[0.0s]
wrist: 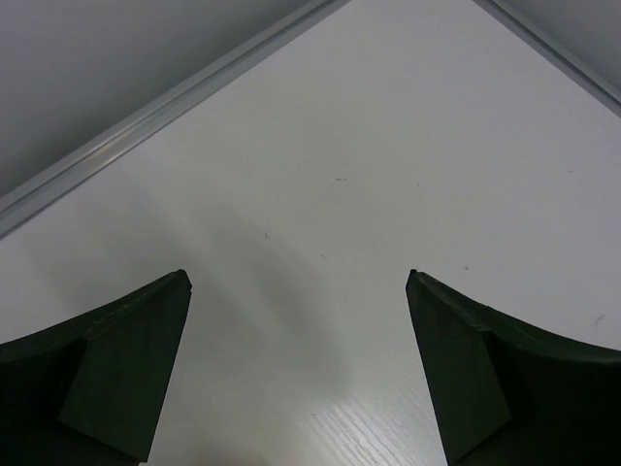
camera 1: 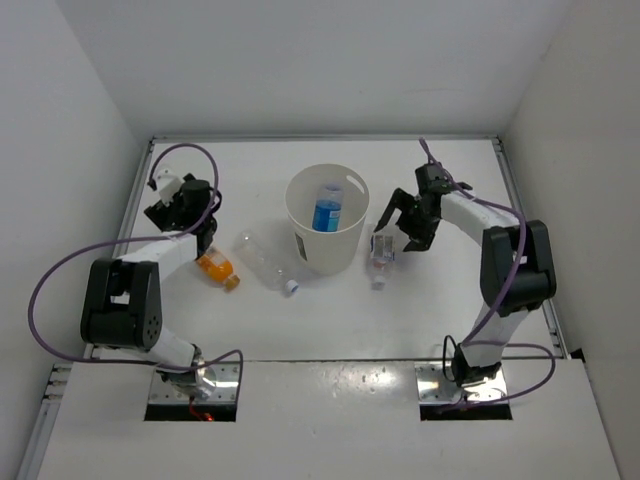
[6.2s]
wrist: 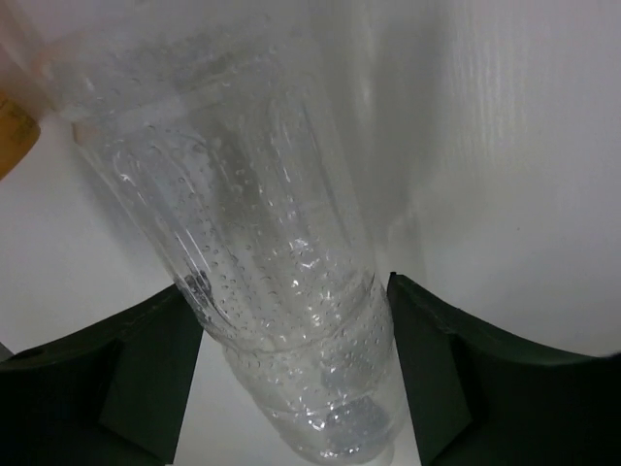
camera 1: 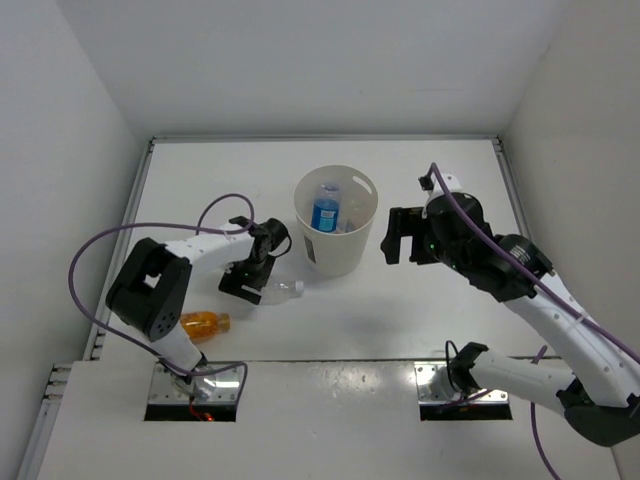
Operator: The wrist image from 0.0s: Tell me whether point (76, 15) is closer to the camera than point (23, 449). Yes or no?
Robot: no
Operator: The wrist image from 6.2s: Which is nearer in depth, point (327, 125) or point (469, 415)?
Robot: point (469, 415)
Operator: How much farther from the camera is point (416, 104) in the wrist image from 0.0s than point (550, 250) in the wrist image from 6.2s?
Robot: 6.4 in
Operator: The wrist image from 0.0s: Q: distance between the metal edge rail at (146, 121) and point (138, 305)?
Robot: 10.0 in
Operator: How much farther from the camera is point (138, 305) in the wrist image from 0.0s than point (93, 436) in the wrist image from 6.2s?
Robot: 1.4 in
